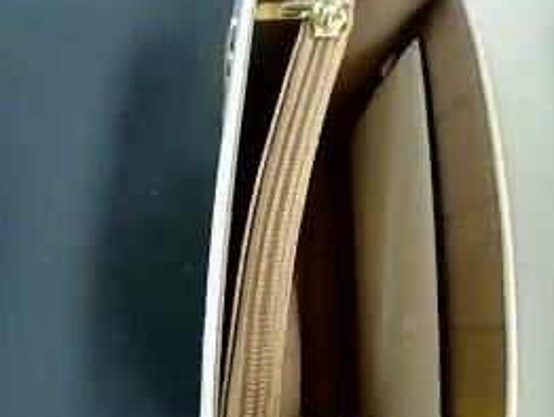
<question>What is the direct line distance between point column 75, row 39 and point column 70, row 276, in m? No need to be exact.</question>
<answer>0.11 m</answer>
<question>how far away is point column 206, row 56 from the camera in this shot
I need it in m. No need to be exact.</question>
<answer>0.23 m</answer>
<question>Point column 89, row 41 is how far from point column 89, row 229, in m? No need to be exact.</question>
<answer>0.09 m</answer>
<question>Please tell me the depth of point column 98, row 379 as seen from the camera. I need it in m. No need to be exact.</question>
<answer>0.17 m</answer>
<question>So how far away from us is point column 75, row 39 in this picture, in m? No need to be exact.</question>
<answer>0.19 m</answer>
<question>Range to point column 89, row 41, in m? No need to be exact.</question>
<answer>0.19 m</answer>
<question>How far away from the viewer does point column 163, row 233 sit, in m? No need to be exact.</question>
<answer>0.20 m</answer>
